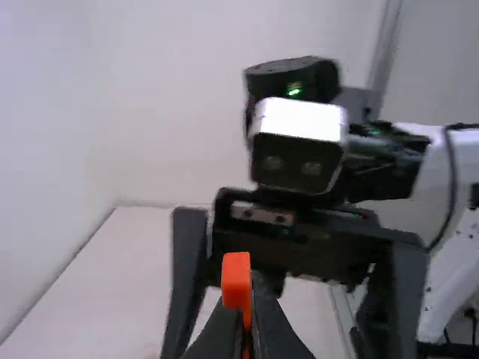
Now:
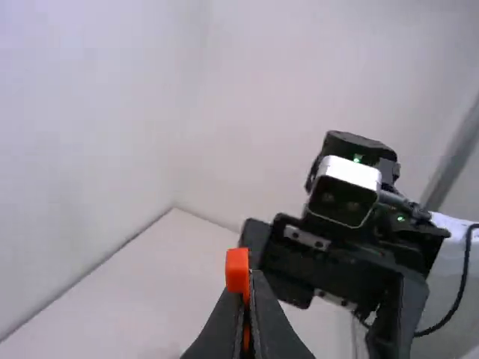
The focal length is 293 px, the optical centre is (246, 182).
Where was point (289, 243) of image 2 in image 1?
moved
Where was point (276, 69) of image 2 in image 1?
[177, 26]
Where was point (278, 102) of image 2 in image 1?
[191, 62]
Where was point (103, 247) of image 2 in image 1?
[43, 272]
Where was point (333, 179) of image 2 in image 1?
moved
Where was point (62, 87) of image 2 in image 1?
out of view
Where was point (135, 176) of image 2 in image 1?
[53, 186]
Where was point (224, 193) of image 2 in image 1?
[166, 175]
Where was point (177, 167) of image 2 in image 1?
[107, 163]
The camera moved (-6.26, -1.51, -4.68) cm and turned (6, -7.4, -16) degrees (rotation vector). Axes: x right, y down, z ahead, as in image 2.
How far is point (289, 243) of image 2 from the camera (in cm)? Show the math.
Match in image 1: it moved, so can't triangulate
Estimated depth ≈ 23.7 cm
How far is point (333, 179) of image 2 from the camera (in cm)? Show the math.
Match in image 1: it moved, so can't triangulate
Estimated depth ≈ 18.7 cm
